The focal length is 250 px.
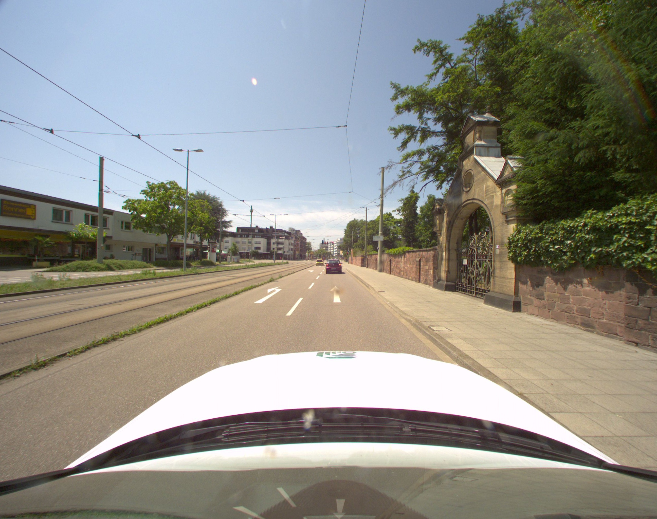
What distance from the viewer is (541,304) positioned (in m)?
5.92

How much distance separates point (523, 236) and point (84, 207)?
40107 millimetres

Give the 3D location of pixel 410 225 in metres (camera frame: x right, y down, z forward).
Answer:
(11.12, -4.60, 35.34)

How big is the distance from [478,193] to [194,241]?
53.6 meters

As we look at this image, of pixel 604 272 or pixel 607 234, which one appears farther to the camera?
pixel 604 272

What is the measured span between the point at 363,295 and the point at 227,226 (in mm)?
67392

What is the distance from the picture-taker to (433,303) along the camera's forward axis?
7.87 m

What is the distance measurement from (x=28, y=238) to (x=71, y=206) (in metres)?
4.64

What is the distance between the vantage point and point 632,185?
4478mm

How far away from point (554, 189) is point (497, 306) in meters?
3.38

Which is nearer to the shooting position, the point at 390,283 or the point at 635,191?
the point at 635,191

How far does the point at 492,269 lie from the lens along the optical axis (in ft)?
24.6

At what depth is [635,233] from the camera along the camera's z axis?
387 centimetres

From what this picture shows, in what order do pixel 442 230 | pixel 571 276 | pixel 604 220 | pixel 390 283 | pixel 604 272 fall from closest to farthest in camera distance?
pixel 604 220, pixel 604 272, pixel 571 276, pixel 442 230, pixel 390 283

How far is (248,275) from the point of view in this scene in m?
20.9

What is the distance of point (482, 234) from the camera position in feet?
28.8

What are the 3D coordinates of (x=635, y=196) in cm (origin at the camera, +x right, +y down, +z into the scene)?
(531, -107, 432)

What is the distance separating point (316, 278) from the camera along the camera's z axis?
61.2 ft

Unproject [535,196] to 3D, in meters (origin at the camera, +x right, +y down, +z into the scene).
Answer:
(5.13, -1.53, 6.23)

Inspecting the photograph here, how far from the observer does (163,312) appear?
22.9ft

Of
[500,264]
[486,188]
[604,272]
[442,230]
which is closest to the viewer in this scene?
[604,272]

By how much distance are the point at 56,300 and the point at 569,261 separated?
48.3 ft

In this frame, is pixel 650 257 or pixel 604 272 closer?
pixel 650 257
